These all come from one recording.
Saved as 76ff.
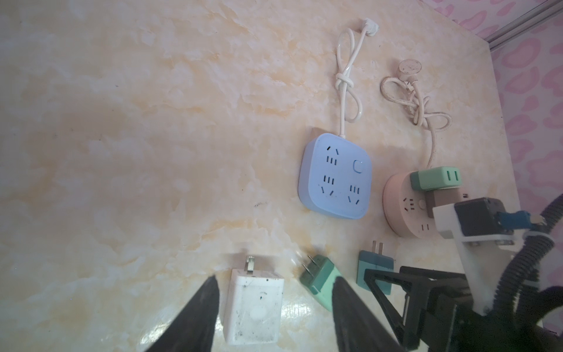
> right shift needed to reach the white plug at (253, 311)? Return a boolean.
false
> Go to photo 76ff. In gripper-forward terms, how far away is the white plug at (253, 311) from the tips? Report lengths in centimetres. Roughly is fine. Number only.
6
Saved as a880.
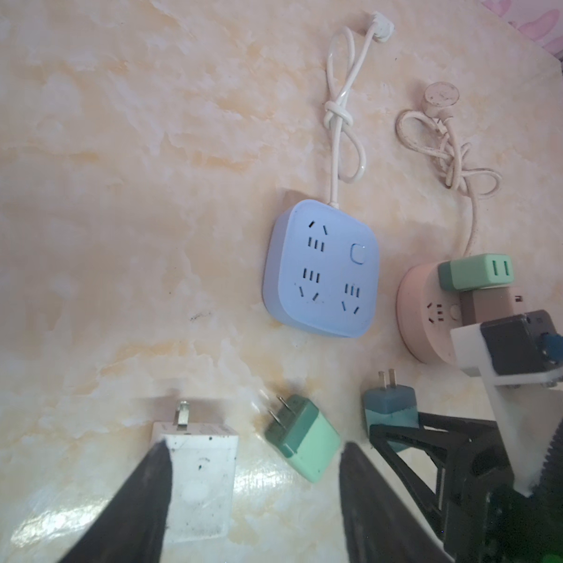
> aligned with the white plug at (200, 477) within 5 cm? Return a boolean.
false
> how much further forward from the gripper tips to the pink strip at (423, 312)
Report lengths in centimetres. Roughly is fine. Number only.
19
